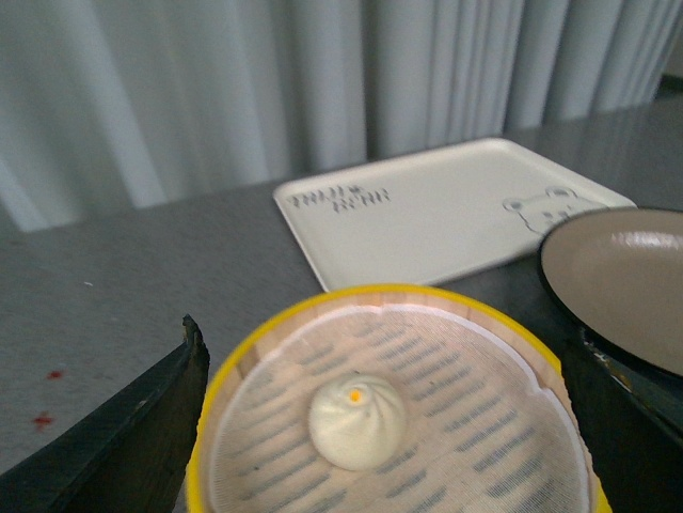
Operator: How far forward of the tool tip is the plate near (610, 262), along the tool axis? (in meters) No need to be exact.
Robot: ~0.26m
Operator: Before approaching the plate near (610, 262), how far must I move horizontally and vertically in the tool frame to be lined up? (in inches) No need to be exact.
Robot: Right 9in and down 5in
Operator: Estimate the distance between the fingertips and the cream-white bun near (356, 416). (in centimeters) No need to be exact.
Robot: ~15cm
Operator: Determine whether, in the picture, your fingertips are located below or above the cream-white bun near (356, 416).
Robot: Above
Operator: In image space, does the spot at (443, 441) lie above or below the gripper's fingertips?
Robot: Below
